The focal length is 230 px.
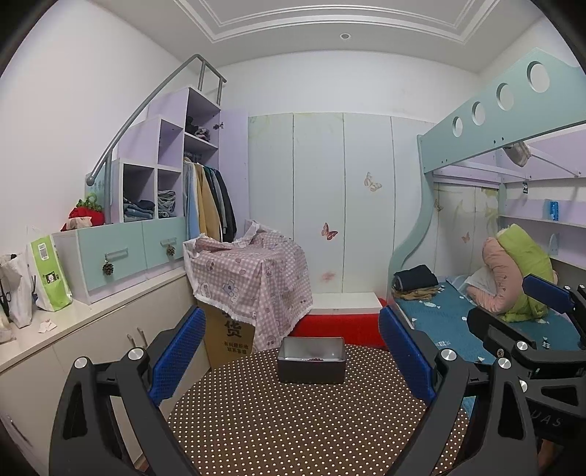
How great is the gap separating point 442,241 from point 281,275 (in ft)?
4.558

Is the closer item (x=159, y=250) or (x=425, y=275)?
(x=159, y=250)

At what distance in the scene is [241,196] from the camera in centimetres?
175.0

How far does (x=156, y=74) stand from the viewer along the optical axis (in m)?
1.143

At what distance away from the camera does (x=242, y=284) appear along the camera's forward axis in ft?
3.537

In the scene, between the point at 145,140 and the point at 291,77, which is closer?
the point at 145,140

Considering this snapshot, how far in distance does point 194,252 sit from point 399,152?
165.5 cm

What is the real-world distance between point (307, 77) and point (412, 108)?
966mm

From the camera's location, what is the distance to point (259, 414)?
34.0 centimetres

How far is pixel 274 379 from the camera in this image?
1.470 ft

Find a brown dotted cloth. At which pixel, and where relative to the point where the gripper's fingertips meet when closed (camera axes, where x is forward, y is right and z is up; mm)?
(311, 421), offset (189, 33, -285)

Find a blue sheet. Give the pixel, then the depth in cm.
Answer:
[458, 319], 106.9 cm

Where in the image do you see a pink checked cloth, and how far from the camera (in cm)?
[253, 271], 106.8 cm

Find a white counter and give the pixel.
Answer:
(73, 315)

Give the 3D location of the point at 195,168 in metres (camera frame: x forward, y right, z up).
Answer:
(1.317, -0.639, 0.499)

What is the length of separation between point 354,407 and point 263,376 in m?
0.217

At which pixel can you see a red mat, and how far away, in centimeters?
[341, 326], 148.9 centimeters

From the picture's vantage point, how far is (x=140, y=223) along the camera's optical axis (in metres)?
0.906

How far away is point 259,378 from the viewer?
1.474ft

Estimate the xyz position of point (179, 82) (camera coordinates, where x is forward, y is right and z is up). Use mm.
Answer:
(1482, -1045, 1487)

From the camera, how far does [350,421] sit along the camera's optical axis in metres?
0.309

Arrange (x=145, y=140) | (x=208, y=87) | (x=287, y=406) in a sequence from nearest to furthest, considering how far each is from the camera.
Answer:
(x=287, y=406)
(x=145, y=140)
(x=208, y=87)

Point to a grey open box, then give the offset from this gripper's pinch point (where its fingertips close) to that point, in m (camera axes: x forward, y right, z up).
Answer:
(311, 361), offset (0.288, 0.037, -0.200)
